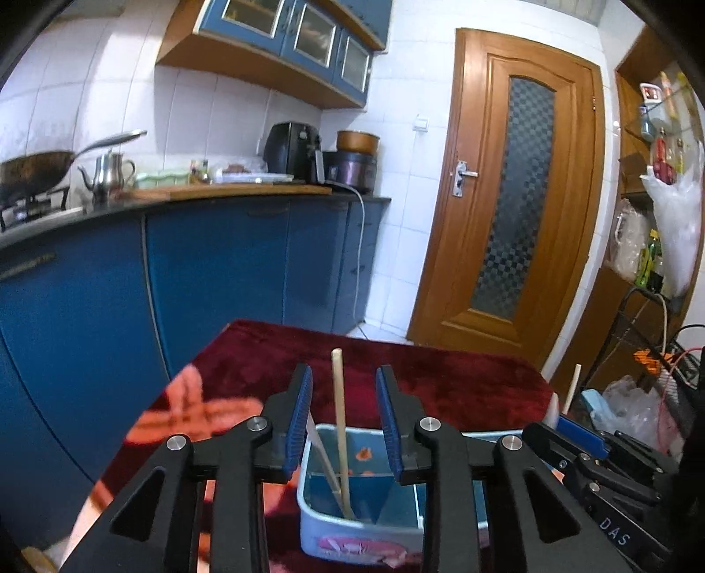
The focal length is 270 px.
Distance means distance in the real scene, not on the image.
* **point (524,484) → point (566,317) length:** 152.2 cm
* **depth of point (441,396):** 33.3 cm
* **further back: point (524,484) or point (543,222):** Point (543,222)
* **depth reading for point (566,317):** 108.8 cm
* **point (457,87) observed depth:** 96.4 cm
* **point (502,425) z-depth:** 28.6 cm
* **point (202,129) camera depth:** 83.4 cm
